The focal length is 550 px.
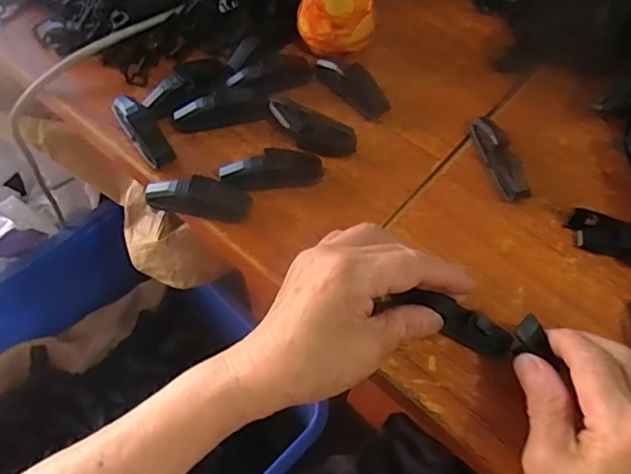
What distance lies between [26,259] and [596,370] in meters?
0.674

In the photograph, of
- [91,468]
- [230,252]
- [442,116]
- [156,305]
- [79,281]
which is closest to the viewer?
[91,468]

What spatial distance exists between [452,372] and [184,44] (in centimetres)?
34.4

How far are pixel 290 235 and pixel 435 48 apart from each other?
223 millimetres

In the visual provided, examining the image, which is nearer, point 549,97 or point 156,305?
point 549,97

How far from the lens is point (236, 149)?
42.4cm

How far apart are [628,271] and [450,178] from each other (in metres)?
0.138

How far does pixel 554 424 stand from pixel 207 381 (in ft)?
0.611

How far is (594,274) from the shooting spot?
380 mm

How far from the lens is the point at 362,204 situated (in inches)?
16.00

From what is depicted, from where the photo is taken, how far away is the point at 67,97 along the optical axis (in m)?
0.454

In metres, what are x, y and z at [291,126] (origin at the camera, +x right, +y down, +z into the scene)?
(-0.019, -0.084, 0.421)

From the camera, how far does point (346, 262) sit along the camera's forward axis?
306mm

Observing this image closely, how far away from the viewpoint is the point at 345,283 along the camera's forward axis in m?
0.302

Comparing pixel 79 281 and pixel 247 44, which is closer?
pixel 247 44

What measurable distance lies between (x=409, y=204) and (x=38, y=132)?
46.1cm

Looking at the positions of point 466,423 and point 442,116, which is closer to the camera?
point 466,423

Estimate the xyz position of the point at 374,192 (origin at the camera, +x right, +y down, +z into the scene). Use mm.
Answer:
(44, -33, 411)

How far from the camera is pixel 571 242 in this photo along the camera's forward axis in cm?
38.8

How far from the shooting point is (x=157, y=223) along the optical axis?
1.918 feet

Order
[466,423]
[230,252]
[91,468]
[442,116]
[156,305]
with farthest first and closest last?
[156,305], [442,116], [230,252], [466,423], [91,468]

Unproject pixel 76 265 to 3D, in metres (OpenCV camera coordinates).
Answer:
(-0.333, 0.039, 0.772)

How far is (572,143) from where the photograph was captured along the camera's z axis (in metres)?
0.437
